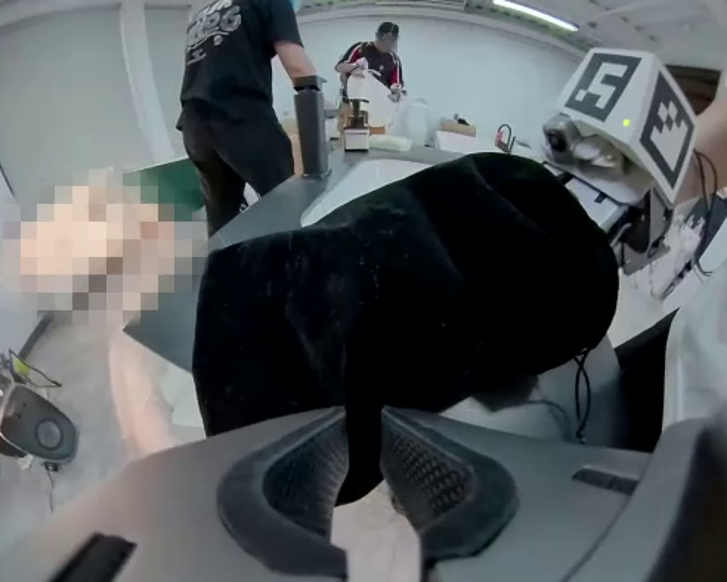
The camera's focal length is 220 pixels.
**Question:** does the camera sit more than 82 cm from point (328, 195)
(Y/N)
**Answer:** N

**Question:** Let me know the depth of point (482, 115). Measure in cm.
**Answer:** Approx. 317.3 cm

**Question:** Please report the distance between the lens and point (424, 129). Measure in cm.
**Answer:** Approx. 337.5 cm

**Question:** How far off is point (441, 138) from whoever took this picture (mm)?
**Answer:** Approx. 2068 mm

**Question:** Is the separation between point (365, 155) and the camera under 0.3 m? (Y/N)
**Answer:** N

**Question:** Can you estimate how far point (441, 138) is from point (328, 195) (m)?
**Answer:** Approx. 2.434 m

